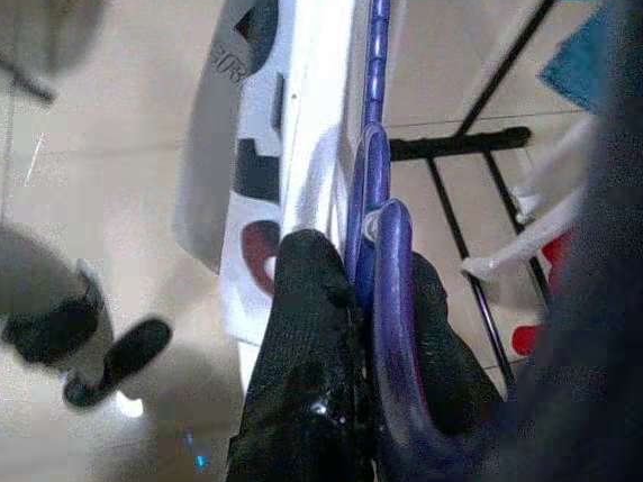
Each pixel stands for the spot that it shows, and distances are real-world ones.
Question: What's the spatial distance between the spot at column 114, row 389 and the spot at column 386, row 317? A rough figure will do. Tell me briefly.
Answer: That's roughly 31 inches.

Question: Along the viewing direction, how far away is the spot at column 344, row 280? A rough figure will do. Tell me briefly.
Answer: The spot at column 344, row 280 sits about 3 inches away.

Question: What's the camera depth reading for the spot at column 114, row 389? A rough figure will do. Tell me briefly.
Answer: About 29 inches.

Question: What's the distance to the spot at column 334, row 258 from the camera position? A rough figure will do. Tell me briefly.
Answer: 3 inches or so.

